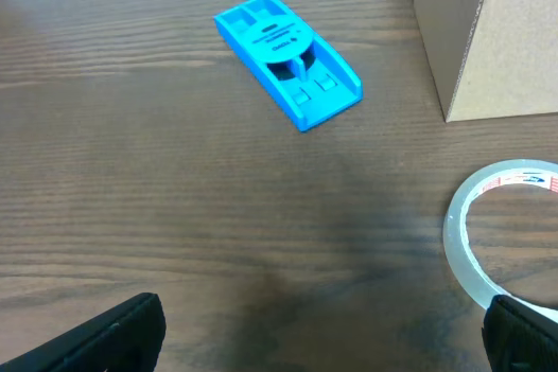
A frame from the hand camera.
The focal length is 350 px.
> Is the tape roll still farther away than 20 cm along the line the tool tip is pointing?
no
